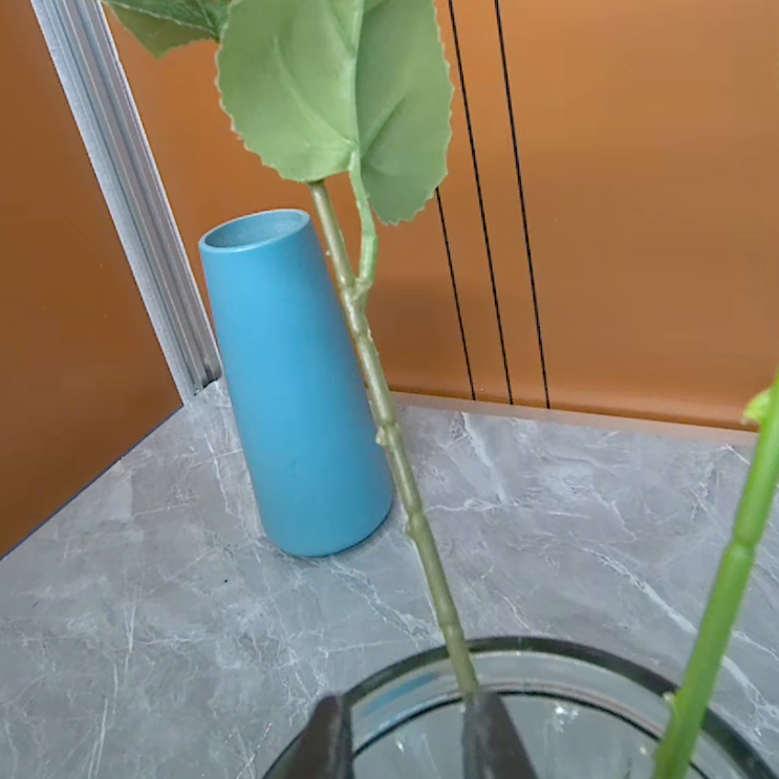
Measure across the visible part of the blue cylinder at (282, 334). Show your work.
True size: about 22.0 cm
Edges: (251, 215), (339, 550)
Apparent size = sqrt((339 - 251)^2 + (550 - 215)^2) = 346 px
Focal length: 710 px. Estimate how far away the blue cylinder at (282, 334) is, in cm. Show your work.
Distance from the camera = focal length * true size / apparent size = 710 * 22.0 / 346 = 45.1 cm
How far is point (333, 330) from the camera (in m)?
0.454
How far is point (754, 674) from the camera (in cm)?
35.9
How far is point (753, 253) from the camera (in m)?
0.491
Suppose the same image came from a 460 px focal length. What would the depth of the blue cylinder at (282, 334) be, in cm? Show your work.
Distance from the camera = focal length * true size / apparent size = 460 * 22.0 / 346 = 29.2 cm
